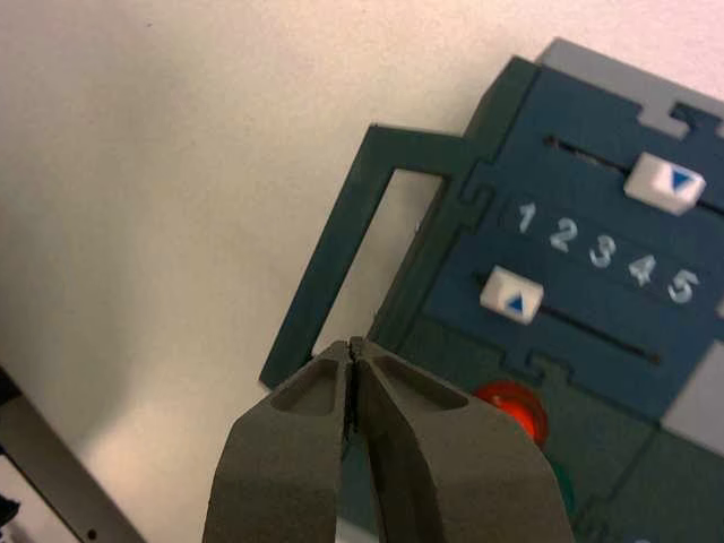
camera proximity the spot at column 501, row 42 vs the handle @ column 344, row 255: handle @ column 344, row 255
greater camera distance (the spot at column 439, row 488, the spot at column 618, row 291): spot at column 618, row 291
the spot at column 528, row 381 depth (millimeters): 192
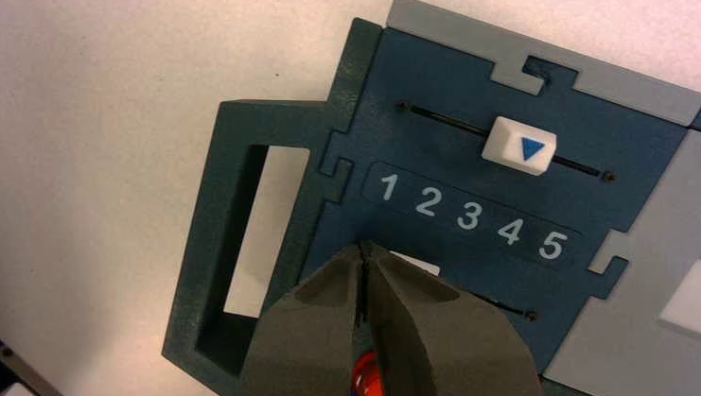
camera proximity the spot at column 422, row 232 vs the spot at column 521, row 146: spot at column 521, row 146
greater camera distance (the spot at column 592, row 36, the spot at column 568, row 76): spot at column 592, row 36
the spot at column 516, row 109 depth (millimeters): 131
